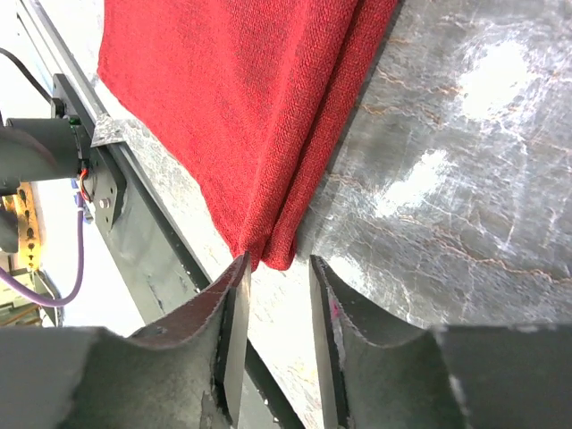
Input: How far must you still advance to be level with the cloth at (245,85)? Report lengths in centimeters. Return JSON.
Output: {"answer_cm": 7.8}
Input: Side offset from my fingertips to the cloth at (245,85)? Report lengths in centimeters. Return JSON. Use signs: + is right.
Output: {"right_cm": -1.7}
